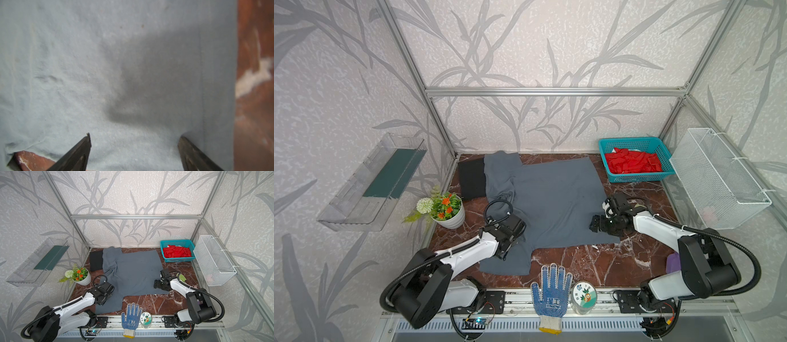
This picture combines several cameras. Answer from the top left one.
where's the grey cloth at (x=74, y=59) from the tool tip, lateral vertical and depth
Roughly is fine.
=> 0.07 m to the left, 0.06 m up, 0.05 m forward
